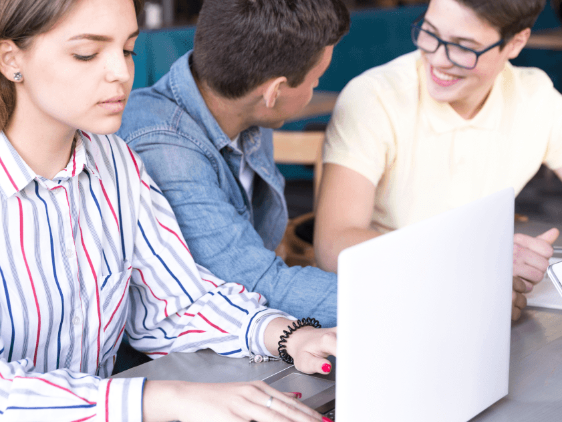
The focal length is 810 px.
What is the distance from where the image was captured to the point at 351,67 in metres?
4.97

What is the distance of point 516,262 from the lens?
1338 millimetres

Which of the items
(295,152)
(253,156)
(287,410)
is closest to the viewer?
(287,410)

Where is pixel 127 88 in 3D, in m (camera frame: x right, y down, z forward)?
(-0.20, -0.16, 1.07)

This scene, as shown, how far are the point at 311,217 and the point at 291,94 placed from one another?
77 cm

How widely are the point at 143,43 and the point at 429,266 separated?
3.16m

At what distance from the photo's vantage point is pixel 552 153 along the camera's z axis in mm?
1942

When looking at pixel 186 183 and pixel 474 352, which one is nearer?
pixel 474 352

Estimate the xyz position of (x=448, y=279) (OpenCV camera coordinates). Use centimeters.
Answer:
(17, 7, 85)

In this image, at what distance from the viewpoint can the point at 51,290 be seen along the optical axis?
3.68ft

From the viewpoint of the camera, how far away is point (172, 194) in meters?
1.36

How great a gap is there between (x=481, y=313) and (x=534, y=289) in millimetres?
530

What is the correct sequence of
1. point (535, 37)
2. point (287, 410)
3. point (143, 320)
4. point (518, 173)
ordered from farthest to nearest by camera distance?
1. point (535, 37)
2. point (518, 173)
3. point (143, 320)
4. point (287, 410)

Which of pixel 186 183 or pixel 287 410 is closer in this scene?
pixel 287 410

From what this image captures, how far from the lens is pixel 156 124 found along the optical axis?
142 centimetres

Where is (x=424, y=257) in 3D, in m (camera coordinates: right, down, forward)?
(0.14, 0.05, 0.80)

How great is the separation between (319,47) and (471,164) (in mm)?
584

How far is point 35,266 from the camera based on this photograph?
110 centimetres

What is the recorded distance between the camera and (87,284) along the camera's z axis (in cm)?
117

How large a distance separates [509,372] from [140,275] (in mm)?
565

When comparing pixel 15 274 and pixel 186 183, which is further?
pixel 186 183

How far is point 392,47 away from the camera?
5.33m

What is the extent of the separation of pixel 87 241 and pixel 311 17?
0.58 metres
